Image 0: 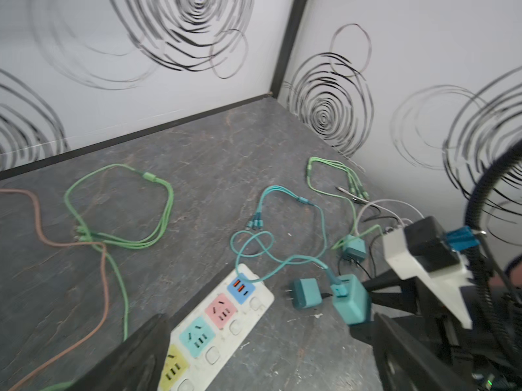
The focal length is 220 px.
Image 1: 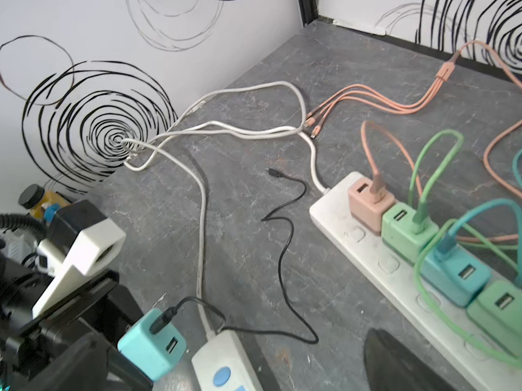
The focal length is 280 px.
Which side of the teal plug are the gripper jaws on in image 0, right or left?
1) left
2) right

1)

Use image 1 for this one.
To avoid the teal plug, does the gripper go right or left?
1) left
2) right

2)

